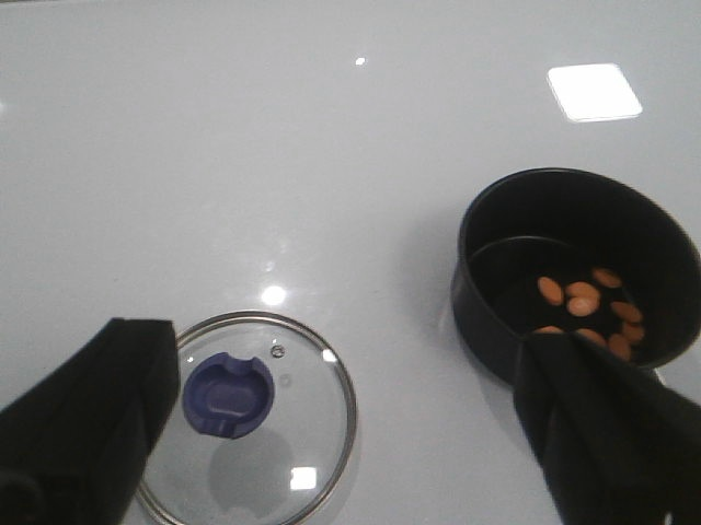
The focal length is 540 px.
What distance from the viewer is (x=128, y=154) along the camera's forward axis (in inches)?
21.53

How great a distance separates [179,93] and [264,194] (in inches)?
6.94

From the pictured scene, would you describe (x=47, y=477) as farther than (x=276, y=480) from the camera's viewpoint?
No

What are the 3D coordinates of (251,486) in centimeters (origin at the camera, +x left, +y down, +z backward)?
(6.9, 17.1, -37.9)

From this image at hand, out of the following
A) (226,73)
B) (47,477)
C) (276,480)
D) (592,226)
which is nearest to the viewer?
(47,477)

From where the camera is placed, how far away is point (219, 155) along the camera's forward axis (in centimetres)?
54.8

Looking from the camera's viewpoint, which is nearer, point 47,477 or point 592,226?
point 47,477

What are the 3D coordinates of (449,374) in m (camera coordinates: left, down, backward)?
(-0.077, 0.105, -0.422)

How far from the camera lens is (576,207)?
17.55 inches

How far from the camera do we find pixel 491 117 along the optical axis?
58.1 cm

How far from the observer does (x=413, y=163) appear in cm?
54.5

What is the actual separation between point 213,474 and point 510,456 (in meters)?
0.212

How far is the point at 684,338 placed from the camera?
35.5 centimetres

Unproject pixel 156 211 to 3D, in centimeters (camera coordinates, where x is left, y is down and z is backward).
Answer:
(18.3, -2.7, -50.8)

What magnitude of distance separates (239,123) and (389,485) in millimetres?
383

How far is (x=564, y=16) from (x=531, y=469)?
21.68 inches

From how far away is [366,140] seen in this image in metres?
0.562

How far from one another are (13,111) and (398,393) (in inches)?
19.62

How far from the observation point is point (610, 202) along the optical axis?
427 millimetres

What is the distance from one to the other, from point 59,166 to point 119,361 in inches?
20.25

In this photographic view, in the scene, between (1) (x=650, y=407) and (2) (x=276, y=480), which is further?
(2) (x=276, y=480)

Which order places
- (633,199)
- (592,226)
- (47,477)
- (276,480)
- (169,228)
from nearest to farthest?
(47,477) → (276,480) → (633,199) → (592,226) → (169,228)

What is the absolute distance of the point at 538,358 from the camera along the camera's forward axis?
0.096 metres
